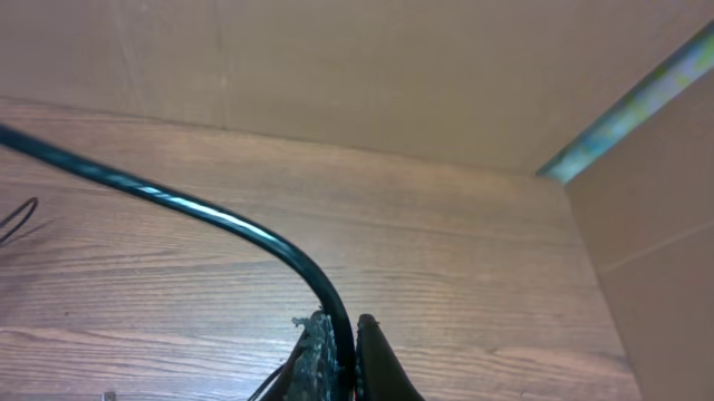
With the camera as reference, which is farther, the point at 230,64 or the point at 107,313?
the point at 230,64

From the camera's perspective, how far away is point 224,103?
63.8 centimetres

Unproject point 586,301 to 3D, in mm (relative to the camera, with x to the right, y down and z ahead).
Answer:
(426, 188, 657)

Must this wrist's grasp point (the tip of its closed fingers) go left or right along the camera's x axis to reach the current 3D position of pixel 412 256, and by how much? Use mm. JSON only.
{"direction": "right", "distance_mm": 102}

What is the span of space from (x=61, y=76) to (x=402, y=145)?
0.601 metres

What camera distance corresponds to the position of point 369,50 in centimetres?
55.2

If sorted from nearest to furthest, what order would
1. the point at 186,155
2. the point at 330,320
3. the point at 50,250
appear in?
the point at 330,320
the point at 50,250
the point at 186,155

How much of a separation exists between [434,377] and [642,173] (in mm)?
508

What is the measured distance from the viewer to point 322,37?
53.3 centimetres

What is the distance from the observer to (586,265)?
70.1 centimetres

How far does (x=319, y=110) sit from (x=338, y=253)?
0.844 feet

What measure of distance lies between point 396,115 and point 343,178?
153 mm

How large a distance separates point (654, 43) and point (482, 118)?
26.2 centimetres

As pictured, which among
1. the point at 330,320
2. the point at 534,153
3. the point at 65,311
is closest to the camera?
the point at 330,320

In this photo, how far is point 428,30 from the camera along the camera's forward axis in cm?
52.4

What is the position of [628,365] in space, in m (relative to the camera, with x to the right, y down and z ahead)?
(0.466, 0.284, 0.607)

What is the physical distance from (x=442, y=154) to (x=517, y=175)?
18.7 centimetres

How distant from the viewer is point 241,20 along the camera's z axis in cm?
51.4

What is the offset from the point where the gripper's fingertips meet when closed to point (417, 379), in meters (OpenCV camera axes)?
(0.094, 0.229, 0.430)

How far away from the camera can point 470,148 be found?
73.4cm

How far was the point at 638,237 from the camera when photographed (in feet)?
2.049

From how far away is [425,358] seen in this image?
0.544m

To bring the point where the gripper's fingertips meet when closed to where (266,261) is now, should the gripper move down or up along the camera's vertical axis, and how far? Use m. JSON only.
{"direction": "down", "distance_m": 0.064}

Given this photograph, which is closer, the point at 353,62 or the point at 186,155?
the point at 353,62

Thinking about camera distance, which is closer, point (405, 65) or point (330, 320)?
point (330, 320)

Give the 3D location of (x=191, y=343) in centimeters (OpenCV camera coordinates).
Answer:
(-22.1, 19.7, 48.9)

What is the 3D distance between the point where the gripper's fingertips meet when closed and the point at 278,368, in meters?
0.458
